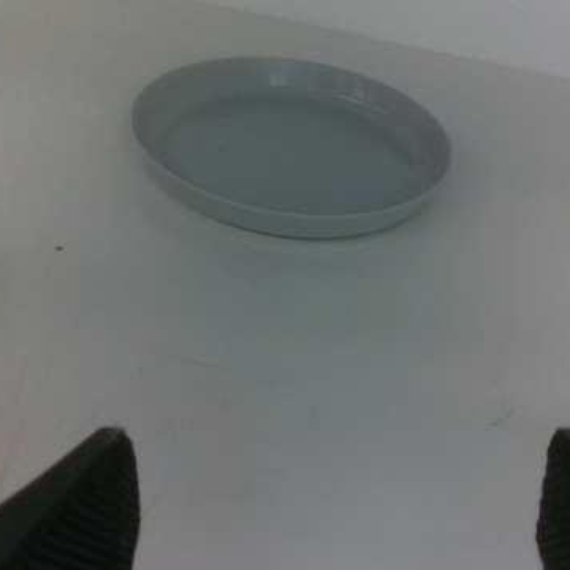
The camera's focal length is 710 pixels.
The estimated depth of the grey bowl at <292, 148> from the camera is 0.435m.
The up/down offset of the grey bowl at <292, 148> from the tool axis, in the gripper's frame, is 0.002m up.
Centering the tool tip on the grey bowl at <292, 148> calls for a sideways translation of 0.016m left.
